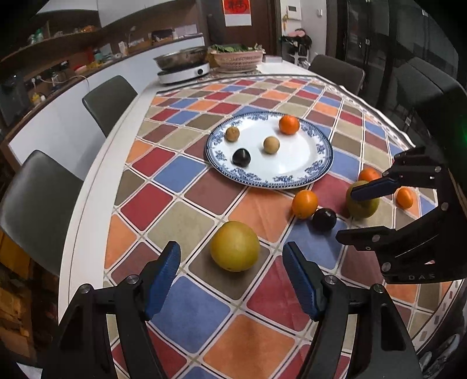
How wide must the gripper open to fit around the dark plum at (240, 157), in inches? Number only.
1.1
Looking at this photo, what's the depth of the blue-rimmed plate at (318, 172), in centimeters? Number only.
24.0
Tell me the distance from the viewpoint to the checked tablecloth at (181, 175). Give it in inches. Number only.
11.0
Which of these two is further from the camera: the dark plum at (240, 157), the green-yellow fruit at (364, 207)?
dark plum
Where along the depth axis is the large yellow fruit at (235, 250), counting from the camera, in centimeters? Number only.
15.4
